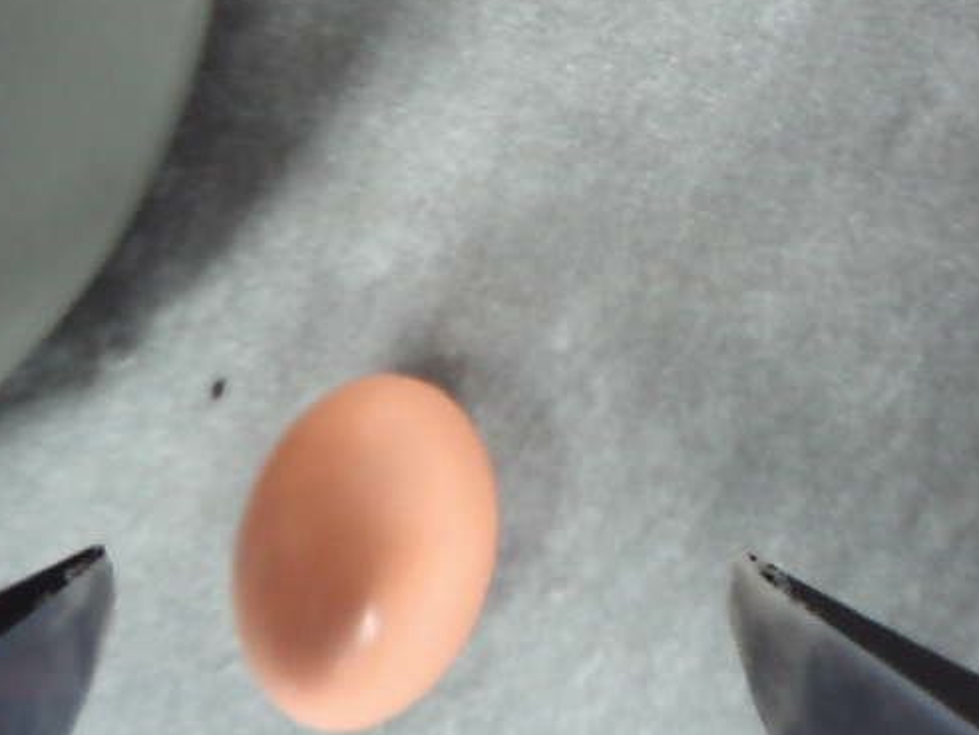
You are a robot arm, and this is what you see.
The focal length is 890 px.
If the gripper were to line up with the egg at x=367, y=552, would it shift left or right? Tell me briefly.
Left.
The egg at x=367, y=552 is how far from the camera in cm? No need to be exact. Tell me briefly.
Around 14 centimeters.
